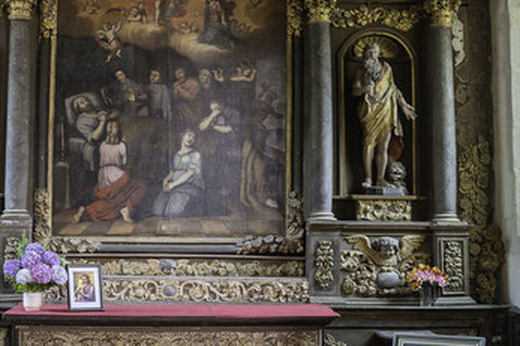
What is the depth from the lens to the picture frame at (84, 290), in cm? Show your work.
Edge pixels: (85, 265), (85, 310)
Real size across the view ~ 35.2 cm
Size in the image = 310 - 265 = 45 px
Focal length ~ 870 px
Distance from the camera = focal length * real size / size in the image = 870 * 35.2 / 45 = 680.5 cm
